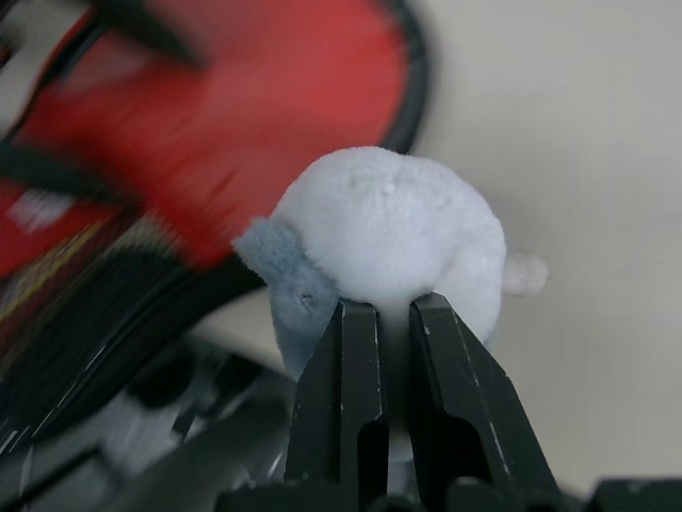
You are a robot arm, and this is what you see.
Is a soft pale grey fluffy ball in the frame? Write 1 for yes and 0 for no.
1
Distance of the spot at pixel column 394, row 303 from camera < 0.04 metres? Write 1 for yes and 0 for no.
0
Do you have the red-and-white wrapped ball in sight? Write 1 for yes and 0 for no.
0
